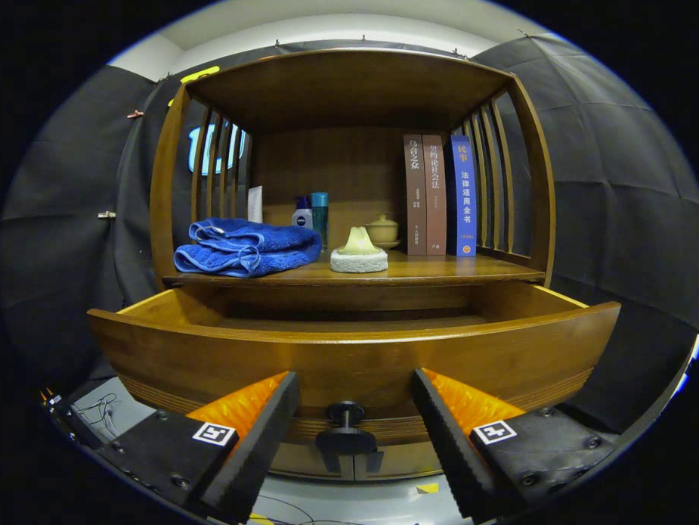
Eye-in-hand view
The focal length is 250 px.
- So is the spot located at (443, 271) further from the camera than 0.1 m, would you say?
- Yes
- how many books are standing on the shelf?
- There are three books.
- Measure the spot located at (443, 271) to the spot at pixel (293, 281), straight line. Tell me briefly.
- Close to 0.177 m.
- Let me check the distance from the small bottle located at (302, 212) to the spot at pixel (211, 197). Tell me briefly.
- About 0.205 m, straight-line.
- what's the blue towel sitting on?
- the wooden shelf above the open drawer
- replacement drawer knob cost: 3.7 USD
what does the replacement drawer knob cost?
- 3.7 USD
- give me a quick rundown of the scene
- A wooden cabinet with an open shelf stands in front of black curtains, and its drawer is pulled open. The shelf holds a towel, some toiletries, a lidded pot and a few upright books. Two dark gripper fingers with orange inserts reach in from the bottom.
